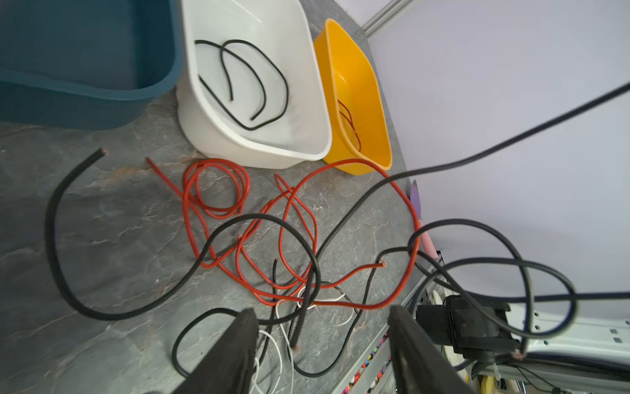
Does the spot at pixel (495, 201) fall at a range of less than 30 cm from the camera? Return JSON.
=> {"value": false}
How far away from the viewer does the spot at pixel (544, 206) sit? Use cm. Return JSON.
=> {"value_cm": 53.8}
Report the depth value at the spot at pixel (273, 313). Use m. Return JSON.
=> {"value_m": 0.234}
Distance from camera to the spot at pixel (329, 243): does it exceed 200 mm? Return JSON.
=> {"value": true}
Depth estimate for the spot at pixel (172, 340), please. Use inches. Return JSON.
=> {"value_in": 6.7}
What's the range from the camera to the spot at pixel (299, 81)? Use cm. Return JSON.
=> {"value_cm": 31.0}
